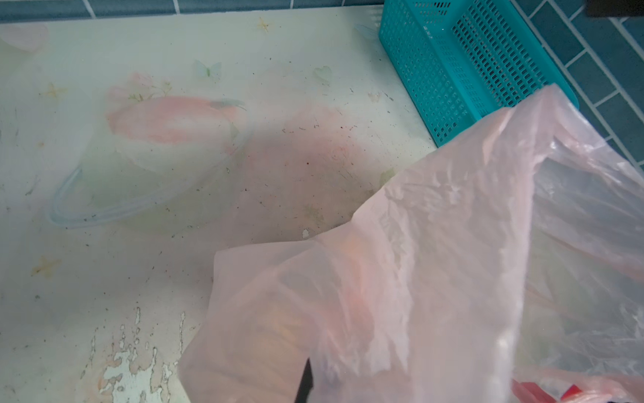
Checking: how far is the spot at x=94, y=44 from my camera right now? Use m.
The spot at x=94, y=44 sits about 0.38 meters away.
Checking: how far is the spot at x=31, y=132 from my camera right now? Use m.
The spot at x=31, y=132 sits about 0.31 meters away.
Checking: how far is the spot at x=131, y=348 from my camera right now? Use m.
The spot at x=131, y=348 sits about 0.25 meters away.
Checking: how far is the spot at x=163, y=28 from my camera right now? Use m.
The spot at x=163, y=28 sits about 0.42 meters away.
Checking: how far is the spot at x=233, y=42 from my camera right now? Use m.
The spot at x=233, y=42 sits about 0.45 meters away.
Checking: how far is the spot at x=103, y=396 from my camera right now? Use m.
The spot at x=103, y=396 sits about 0.23 meters away.
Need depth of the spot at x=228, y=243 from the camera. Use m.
I'd say 0.32 meters.
